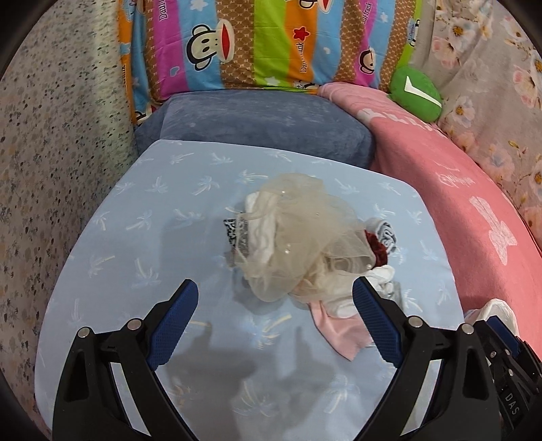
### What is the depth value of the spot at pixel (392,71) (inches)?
31.5

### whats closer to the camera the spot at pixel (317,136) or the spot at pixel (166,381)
spot at pixel (166,381)

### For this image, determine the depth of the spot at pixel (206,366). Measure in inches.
6.7

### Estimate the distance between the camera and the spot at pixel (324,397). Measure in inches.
6.3

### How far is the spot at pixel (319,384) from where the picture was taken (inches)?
6.7

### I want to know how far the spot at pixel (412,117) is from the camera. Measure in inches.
30.0

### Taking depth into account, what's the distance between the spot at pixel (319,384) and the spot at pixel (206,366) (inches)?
4.8

